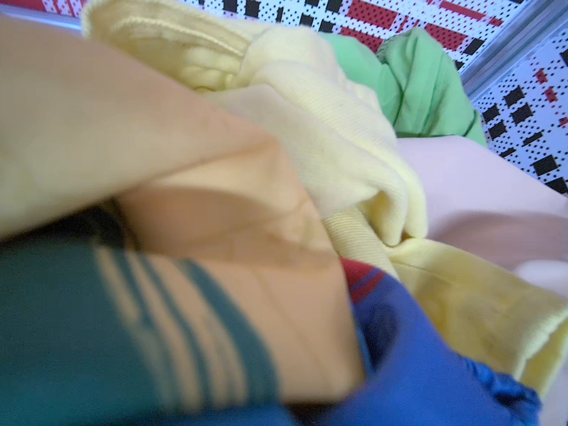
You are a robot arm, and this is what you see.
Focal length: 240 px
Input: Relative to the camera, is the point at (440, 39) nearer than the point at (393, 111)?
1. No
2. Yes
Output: 1. No
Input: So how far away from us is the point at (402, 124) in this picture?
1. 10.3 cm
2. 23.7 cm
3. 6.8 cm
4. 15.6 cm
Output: 2. 23.7 cm
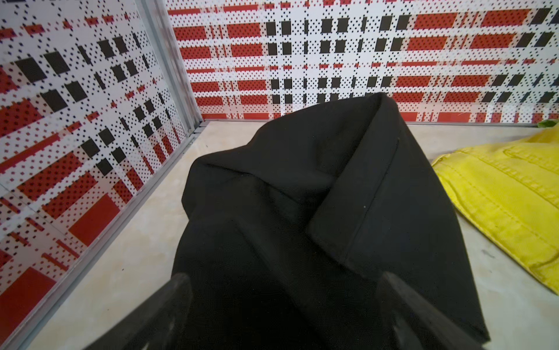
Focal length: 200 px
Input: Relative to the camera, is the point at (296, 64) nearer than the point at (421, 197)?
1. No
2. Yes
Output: 1. No
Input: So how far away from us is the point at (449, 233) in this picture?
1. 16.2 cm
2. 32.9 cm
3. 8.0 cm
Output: 1. 16.2 cm
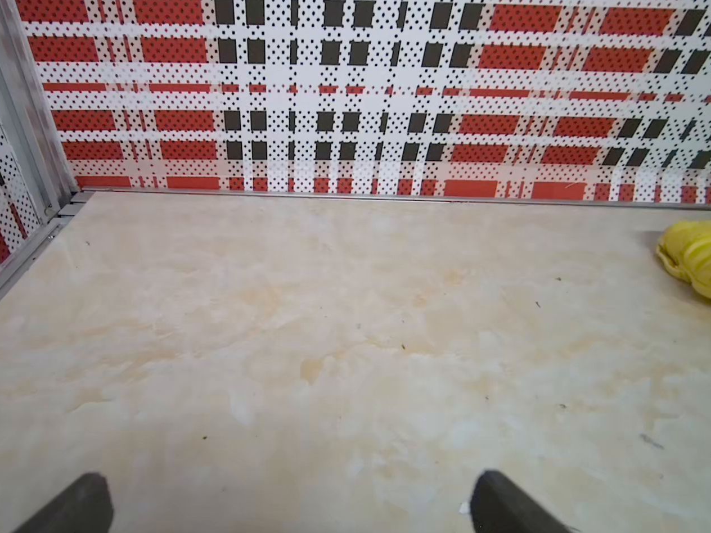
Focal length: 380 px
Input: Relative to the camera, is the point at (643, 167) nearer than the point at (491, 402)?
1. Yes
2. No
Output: 2. No
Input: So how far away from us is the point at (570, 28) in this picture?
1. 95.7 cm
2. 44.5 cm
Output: 2. 44.5 cm
